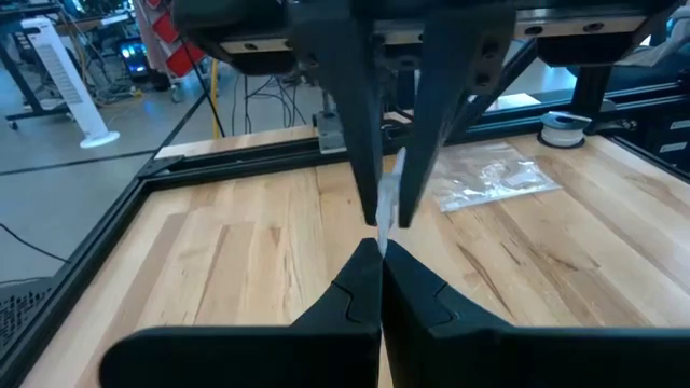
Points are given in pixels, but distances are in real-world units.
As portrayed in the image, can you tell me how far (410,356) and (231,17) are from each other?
0.138 metres

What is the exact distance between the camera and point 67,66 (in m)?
2.593

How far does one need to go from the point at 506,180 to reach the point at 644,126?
12.59 inches

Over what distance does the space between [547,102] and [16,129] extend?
4.660 metres

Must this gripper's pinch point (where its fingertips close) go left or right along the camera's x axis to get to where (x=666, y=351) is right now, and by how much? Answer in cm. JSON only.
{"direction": "right", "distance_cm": 2.3}

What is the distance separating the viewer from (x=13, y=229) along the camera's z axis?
191.1 centimetres

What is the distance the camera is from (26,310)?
1.889 ft

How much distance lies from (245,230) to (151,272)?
0.376 feet

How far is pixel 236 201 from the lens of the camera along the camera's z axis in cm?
50.7

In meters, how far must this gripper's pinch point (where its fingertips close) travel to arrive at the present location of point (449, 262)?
0.273

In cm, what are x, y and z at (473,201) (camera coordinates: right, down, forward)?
(16.0, 0.5, 44.2)

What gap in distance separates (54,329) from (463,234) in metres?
0.431

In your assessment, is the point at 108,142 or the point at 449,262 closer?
the point at 449,262

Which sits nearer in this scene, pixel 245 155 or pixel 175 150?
pixel 245 155

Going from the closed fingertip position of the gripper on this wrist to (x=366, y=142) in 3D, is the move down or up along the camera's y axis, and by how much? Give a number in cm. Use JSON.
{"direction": "up", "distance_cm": 3.9}

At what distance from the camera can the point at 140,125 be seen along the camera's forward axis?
3.144m

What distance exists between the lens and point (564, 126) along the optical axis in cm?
52.1

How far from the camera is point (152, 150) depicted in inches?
103.34

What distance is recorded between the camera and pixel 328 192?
0.496m

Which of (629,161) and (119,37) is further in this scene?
(119,37)

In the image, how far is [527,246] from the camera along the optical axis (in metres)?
0.366

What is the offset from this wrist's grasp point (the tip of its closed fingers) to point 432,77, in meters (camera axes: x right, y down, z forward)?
(0.020, -0.061, 0.013)

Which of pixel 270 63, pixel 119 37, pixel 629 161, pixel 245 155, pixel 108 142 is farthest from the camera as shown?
pixel 119 37

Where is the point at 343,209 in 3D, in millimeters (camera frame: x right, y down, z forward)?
(-6, 16, 459)

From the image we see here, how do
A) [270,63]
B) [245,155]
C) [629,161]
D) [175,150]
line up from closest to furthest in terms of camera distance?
1. [270,63]
2. [629,161]
3. [245,155]
4. [175,150]

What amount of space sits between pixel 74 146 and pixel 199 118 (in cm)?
103.0

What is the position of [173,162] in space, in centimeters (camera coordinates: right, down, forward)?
(-30.0, -6.0, 59.7)
